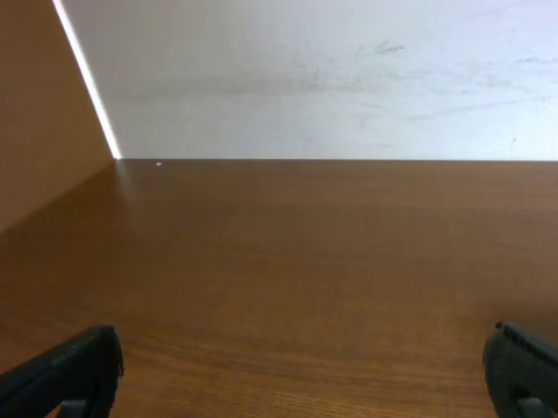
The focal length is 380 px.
**Question:** distance camera the point at <124, 338>
[m]
**Answer:** 0.340m

**Question:** Need to know how much deeper the point at <546, 92> is than the point at <379, 315>. [m]
**Answer:** 0.170m

**Question:** how far between the point at <260, 273> and the point at <379, 315>
[m]
**Answer:** 0.131m

**Question:** Quick one: depth of the point at <288, 287> (m)?
**Answer:** 0.368m

